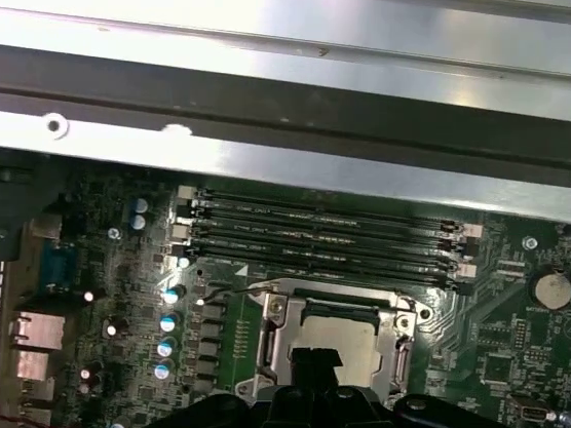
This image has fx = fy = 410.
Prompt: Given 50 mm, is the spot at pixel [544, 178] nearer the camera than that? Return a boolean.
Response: false

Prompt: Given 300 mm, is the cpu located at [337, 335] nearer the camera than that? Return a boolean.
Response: true

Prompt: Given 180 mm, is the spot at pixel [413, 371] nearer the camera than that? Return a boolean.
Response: false

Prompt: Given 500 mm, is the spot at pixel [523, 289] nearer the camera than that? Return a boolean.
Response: true

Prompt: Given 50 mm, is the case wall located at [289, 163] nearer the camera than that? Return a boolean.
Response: false

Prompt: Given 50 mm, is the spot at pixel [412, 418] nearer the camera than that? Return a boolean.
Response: false

